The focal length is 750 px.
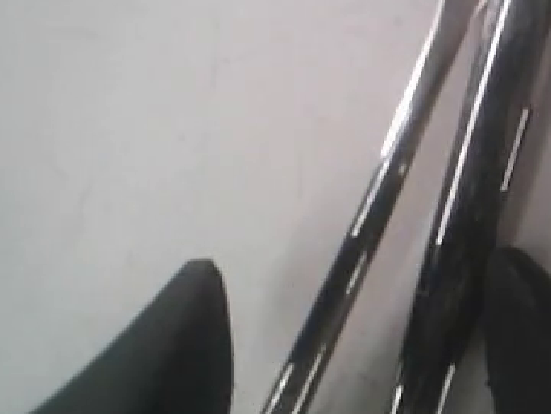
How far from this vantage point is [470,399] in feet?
0.366

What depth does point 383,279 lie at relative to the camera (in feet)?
0.441

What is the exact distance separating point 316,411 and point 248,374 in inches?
0.55

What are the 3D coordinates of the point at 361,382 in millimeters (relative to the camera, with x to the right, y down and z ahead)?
(16, 31, 137)

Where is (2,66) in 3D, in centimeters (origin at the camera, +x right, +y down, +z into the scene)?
(-5.6, -2.9, 16.1)

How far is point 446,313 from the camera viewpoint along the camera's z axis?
123 mm

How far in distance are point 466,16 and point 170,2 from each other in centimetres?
5.7

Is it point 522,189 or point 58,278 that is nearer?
point 522,189

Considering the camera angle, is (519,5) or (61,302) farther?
(61,302)

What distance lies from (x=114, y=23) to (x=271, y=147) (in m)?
0.041

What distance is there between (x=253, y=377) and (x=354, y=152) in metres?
0.046

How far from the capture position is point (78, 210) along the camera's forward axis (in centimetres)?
15.6

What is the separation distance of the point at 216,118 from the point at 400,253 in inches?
1.71

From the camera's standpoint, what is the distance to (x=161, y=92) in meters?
0.149

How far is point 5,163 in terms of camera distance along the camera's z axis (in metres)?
0.161

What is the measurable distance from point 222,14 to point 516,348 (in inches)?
3.25

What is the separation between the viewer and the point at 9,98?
0.526 ft

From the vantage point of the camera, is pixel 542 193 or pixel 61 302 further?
pixel 61 302

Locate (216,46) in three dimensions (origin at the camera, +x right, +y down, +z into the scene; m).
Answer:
(-0.011, -0.031, 0.144)

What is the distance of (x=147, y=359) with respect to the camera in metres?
0.095

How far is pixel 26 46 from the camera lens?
15.8 cm
